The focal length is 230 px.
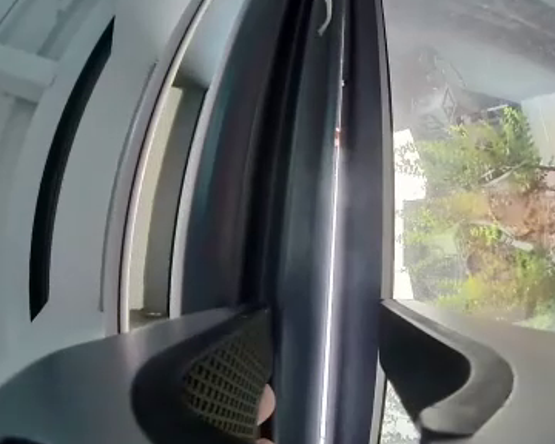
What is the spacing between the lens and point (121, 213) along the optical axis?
0.193m

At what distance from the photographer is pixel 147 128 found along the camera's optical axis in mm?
197

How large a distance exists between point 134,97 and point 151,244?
1.538 feet

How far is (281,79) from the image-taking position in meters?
0.118

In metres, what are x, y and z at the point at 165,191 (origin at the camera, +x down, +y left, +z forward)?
(-0.092, 0.375, 0.779)

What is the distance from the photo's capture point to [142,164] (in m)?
0.196

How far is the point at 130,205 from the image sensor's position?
0.194 meters

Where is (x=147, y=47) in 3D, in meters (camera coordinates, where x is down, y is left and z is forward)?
(-0.511, 0.435, 0.591)

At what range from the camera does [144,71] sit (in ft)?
2.214

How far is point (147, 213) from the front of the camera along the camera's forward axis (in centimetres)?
78.2

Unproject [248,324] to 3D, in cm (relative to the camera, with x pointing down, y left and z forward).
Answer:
(3.7, 1.1, 8.6)

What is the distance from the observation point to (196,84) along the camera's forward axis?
743 millimetres

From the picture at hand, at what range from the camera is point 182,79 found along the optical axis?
0.719m
